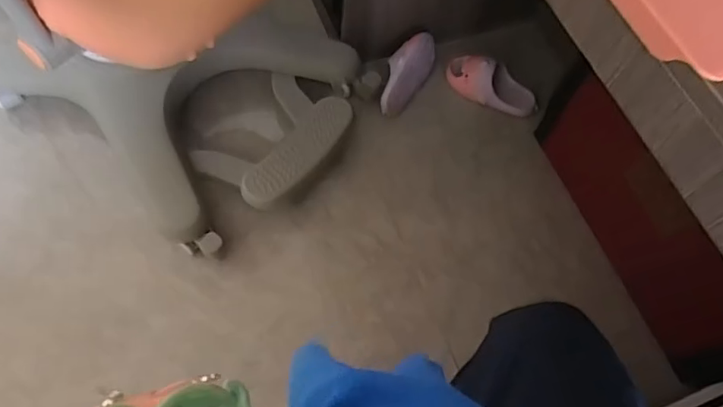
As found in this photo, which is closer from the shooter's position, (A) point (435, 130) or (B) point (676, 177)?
(B) point (676, 177)

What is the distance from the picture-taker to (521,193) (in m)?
1.154

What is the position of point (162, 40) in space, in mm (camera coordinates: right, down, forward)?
(-272, -222, 713)

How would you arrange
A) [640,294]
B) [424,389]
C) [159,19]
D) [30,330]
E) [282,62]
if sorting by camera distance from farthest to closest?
[282,62] → [640,294] → [30,330] → [159,19] → [424,389]

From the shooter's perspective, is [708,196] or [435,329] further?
[435,329]

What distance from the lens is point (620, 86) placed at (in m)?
0.446

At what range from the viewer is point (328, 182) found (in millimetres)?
1112

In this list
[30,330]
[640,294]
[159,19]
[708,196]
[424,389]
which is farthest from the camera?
[640,294]

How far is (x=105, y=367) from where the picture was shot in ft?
3.121

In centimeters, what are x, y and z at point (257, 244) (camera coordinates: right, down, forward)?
(-20.7, 8.1, 104.5)

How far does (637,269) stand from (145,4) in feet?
3.344

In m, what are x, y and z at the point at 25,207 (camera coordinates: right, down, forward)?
(-0.693, 0.009, 1.078)

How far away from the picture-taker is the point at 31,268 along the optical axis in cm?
101.6

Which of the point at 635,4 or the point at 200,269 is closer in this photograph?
the point at 635,4

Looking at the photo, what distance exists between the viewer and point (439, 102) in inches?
49.11

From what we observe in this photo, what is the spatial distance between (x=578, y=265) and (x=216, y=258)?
0.733m

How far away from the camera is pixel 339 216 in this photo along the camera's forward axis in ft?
3.557

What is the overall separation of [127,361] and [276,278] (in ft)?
1.005

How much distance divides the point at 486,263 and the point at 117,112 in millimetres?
815

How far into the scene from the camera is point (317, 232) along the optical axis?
3.472 ft

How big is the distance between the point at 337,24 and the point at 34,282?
0.830m

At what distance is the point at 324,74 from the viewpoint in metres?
1.230

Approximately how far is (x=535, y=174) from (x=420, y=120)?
29.1cm
